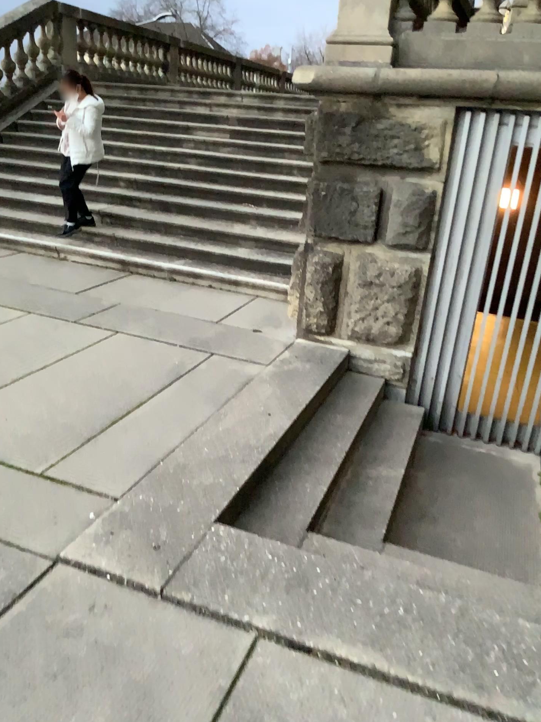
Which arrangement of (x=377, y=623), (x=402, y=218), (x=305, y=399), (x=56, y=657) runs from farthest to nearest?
(x=402, y=218), (x=305, y=399), (x=377, y=623), (x=56, y=657)

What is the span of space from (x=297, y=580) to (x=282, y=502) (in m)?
0.66

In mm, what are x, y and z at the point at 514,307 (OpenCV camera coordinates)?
(1559, -339, 3873)

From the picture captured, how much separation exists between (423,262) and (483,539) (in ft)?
5.72

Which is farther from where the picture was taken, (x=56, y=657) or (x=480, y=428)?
(x=480, y=428)

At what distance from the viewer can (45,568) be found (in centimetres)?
205

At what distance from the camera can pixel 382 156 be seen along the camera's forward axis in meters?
3.78

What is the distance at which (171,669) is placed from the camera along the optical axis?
1.74 meters

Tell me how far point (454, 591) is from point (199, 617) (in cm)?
90

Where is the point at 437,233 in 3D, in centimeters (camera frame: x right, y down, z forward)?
(108, -83, 392)

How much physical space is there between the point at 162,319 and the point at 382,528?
241 centimetres

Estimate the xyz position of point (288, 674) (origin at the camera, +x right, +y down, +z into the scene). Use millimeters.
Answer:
(51, 897, 1752)

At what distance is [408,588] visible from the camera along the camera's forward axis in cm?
211

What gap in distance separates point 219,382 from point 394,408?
4.22ft

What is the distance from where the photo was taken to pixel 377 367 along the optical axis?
4.25 m

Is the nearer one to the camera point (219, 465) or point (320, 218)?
point (219, 465)

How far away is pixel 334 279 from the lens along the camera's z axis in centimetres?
415

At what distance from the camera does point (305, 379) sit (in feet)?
12.4

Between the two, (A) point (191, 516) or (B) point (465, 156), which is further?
(B) point (465, 156)

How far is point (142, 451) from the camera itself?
9.25 ft

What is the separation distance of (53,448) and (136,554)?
860mm

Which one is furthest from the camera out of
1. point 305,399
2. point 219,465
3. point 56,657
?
point 305,399

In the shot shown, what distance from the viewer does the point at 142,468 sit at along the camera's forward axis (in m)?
2.68
